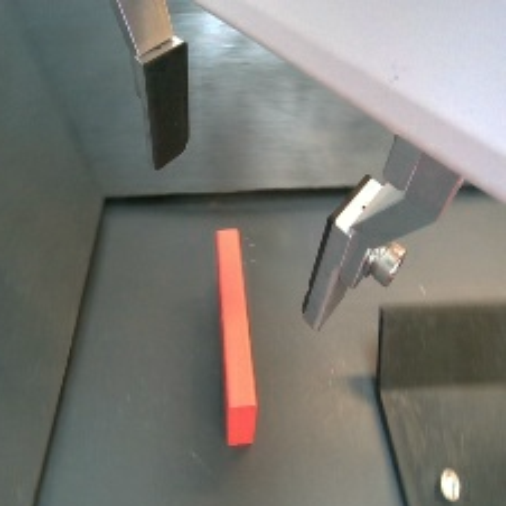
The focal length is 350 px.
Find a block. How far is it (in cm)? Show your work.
Position in the image: (240, 392)
Edges: (223, 337), (250, 336)
Size in pixels = sqrt((250 - 223)^2 + (337 - 336)^2) = 27 px
True size: about 1.5 cm
Depth = focal length * true size / size in pixels = 350 * 1.5 / 27 = 19.4 cm
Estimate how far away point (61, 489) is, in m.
0.203
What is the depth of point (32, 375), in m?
0.215
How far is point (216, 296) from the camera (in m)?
0.269
